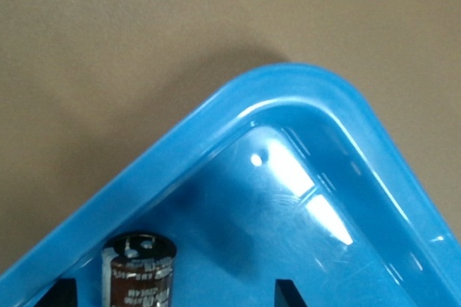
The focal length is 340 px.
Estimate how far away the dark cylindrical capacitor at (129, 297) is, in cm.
13.2
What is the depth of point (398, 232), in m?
0.135
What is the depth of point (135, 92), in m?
0.138
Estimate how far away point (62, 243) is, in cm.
12.0
